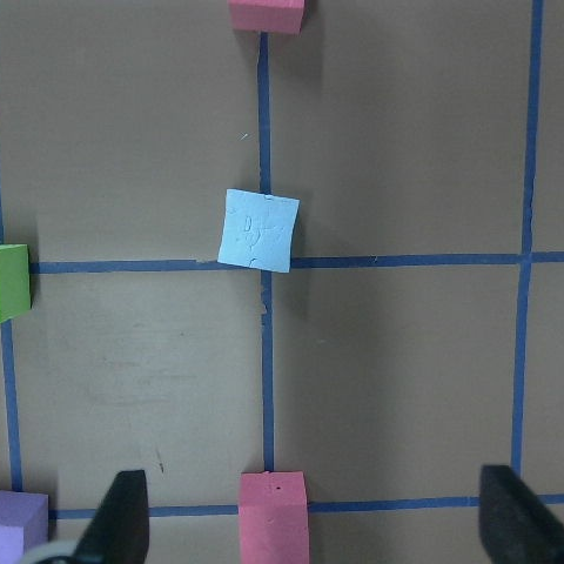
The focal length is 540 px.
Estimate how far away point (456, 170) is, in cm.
49.5
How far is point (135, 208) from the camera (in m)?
0.492
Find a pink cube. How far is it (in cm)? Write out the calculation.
Pixel: (260, 20)
Endpoints: (232, 17), (302, 17)
Span in pixels = 302 - 232 = 70 px
True span ≈ 5.8 cm
Distance = focal length × true span / span in pixels = 540 × 5.8 / 70 = 44.7 cm
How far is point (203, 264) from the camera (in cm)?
49.9
